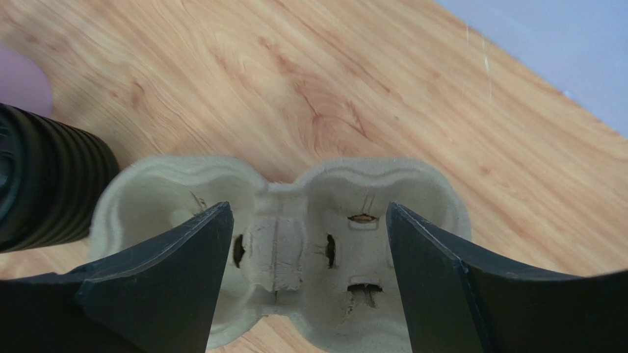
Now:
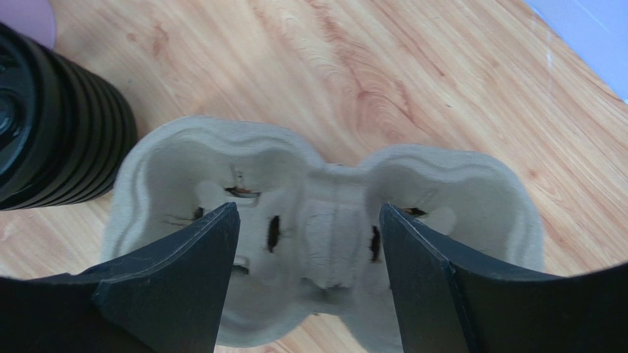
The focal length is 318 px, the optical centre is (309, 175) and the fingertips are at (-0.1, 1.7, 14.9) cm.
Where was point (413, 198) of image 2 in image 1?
[358, 205]
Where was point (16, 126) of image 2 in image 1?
[10, 181]
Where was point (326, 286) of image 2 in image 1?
[272, 289]
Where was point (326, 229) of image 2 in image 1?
[270, 240]
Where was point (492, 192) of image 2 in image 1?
[425, 192]
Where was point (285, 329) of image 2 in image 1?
[238, 331]
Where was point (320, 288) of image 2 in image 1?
[268, 292]
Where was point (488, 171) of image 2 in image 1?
[415, 173]
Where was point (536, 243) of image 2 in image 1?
[465, 233]
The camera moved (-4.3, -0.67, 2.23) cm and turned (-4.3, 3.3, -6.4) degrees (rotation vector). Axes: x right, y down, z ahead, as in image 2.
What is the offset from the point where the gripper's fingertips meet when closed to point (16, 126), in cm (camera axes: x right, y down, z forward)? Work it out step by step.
Same point in image 1: (10, 181)
Lens distortion: small
With the camera's turn undone = (10, 181) rotated by (4.3, -3.3, 6.4) degrees = (-26, 120)
Parallax in x = -26 - 16 = -42 px
Pixels from centre = -26 - 309 = -335 px
Depth = (focal length * move right - pixels from centre * move ahead) / parallax = (318 * (-4.3) - (-335) * 2.23) / (-42) = (-1367.4 - (-747.05)) / (-42) = -620.35 / (-42) = 14.8 cm
Right of the camera: about -13.9 cm
Down from the camera: about -2.3 cm
From the fingertips = (right, down, depth) - fingertips = (-13.9, -2.3, 14.8) - (-0.1, 1.7, 14.9) = (-13.8, -4.0, -0.1) cm
Would the fingertips close on that exact spot? no
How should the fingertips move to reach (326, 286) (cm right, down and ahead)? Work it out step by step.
Same point in image 1: (272, 289)
Lens distortion: small
With the camera's turn undone = (272, 289) rotated by (4.3, -3.3, 6.4) degrees = (243, 258)
Parallax in x = 243 - 326 = -83 px
Pixels from centre = 243 - 309 = -66 px
Depth = (focal length * move right - pixels from centre * move ahead) / parallax = (318 * (-4.3) - (-66) * 2.23) / (-83) = (-1367.4 - (-147.18)) / (-83) = -1220.22 / (-83) = 14.7 cm
Right of the camera = (x - centre x) * depth / focal length = (326 - 309) * 14.7 / 318 = 0.8 cm
Down from the camera = (y - centre y) * depth / focal length = (286 - 175) * 14.7 / 318 = 5.1 cm
From the fingertips = (right, down, depth) - fingertips = (0.8, 5.1, 14.7) - (-0.1, 1.7, 14.9) = (0.9, 3.4, -0.2) cm
Would the fingertips close on that exact spot? no
